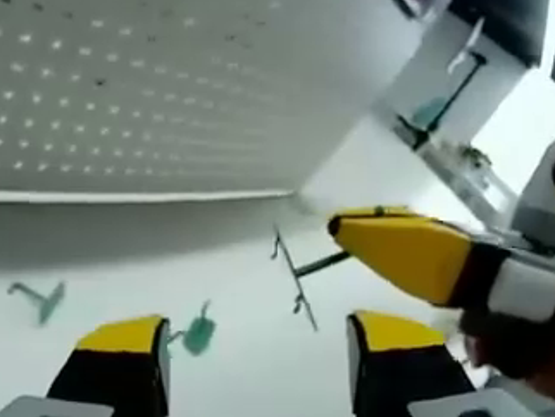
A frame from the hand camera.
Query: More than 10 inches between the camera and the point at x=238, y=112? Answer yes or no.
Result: yes
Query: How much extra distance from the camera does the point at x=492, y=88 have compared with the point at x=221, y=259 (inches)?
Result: 155.7 inches
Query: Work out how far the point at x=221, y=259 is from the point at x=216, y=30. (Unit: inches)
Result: 10.9 inches
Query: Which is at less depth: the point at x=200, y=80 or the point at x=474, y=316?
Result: the point at x=474, y=316
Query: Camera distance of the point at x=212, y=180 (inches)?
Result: 19.8 inches
